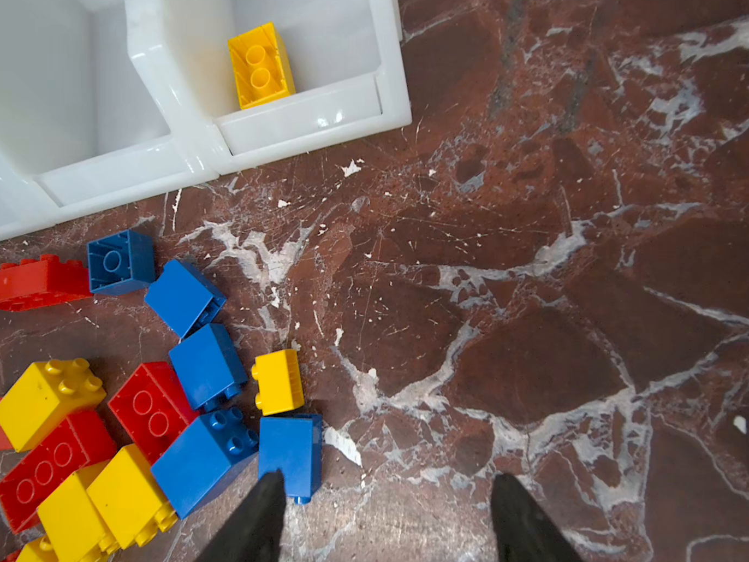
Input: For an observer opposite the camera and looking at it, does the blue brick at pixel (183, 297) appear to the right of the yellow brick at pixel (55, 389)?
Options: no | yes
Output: no
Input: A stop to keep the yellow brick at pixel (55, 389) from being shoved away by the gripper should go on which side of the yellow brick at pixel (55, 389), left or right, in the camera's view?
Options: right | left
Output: left
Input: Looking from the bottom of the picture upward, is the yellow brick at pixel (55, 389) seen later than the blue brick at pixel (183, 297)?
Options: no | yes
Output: no
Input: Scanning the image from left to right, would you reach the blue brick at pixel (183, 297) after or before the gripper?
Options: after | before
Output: before
